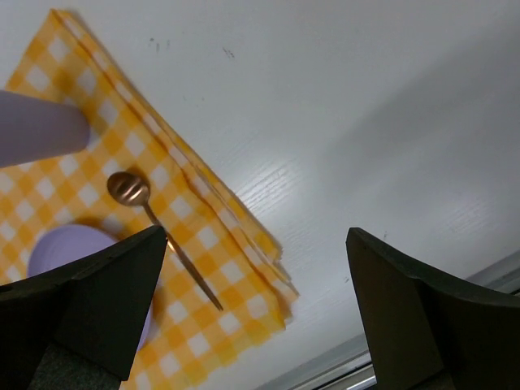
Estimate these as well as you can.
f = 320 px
end effector tip to the copper spoon at column 128, row 188 distance:
28.6 cm
the cloth at column 196, row 339 horizontal offset from tool tip:
Left: 8.5 cm
estimated depth of the cloth at column 196, row 339:
40.6 cm
